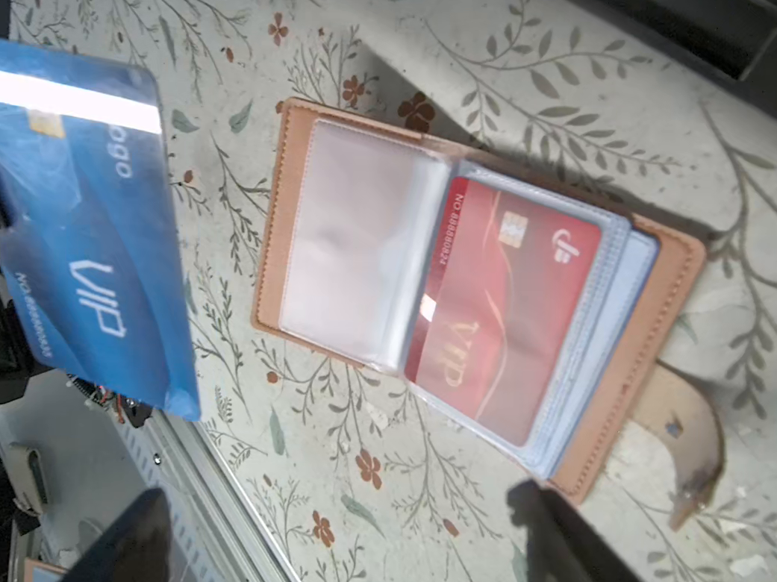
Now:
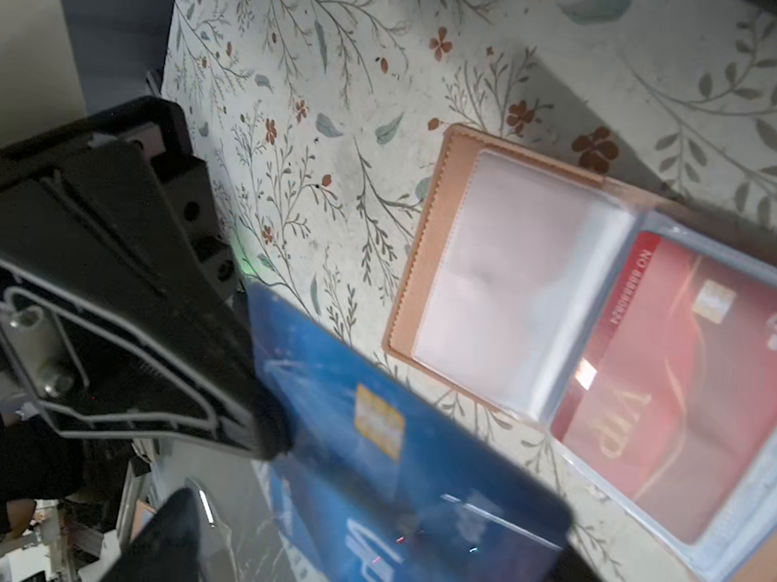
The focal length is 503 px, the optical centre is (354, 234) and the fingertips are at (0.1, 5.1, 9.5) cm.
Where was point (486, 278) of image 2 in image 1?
[335, 242]
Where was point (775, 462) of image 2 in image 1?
[572, 358]
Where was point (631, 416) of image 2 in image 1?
[464, 345]
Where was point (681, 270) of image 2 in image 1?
[486, 206]
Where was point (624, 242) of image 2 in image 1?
[443, 190]
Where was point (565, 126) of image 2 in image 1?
[390, 95]
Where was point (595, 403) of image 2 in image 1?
[436, 339]
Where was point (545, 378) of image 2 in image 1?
[397, 326]
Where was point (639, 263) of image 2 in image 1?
[455, 206]
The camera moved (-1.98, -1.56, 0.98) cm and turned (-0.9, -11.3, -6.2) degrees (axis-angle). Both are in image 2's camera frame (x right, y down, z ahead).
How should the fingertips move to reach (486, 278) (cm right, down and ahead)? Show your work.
Match in image 1: (335, 242)
Lens distortion: small
Corrected for the turn = (335, 242) rotated by (0.9, 11.3, 6.2) degrees = (434, 237)
Disparity in x = 434 - 486 = -52 px
Pixels from centre = 434 - 354 = 80 px
Depth = (focal length × move right - pixels from centre × move ahead) / disparity = (503 × (-1.98) - 80 × 0.98) / (-52) = (-995.94 - 78.4) / (-52) = -1074.34 / (-52) = 20.7 cm
Right of the camera = (x - centre x) × depth / focal length = (486 - 354) × 20.7 / 503 = 5.4 cm
Down from the camera = (y - centre y) × depth / focal length = (278 - 234) × 20.7 / 503 = 1.8 cm
From the fingertips = (right, down, depth) - fingertips = (5.4, 1.8, 20.7) - (0.1, 5.1, 9.5) = (5.3, -3.3, 11.2) cm
Would the fingertips close on that exact spot? no
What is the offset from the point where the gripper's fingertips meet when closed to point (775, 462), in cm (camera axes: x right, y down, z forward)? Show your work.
Match in image 1: (572, 358)
Lens distortion: small
Corrected for the turn = (572, 358) rotated by (0.9, 11.3, 6.2) degrees = (684, 394)
Disparity in x = 684 - 775 = -91 px
Pixels from centre = 684 - 354 = 330 px
Depth = (focal length × move right - pixels from centre × move ahead) / disparity = (503 × (-1.98) - 330 × 0.98) / (-91) = (-995.94 - 323.4) / (-91) = -1319.34 / (-91) = 14.5 cm
Right of the camera ≈ 12.2 cm
Down from the camera ≈ 6.2 cm
From the fingertips = (right, down, depth) - fingertips = (12.2, 6.2, 14.5) - (0.1, 5.1, 9.5) = (12.1, 1.1, 5.0) cm
Would the fingertips close on that exact spot? no
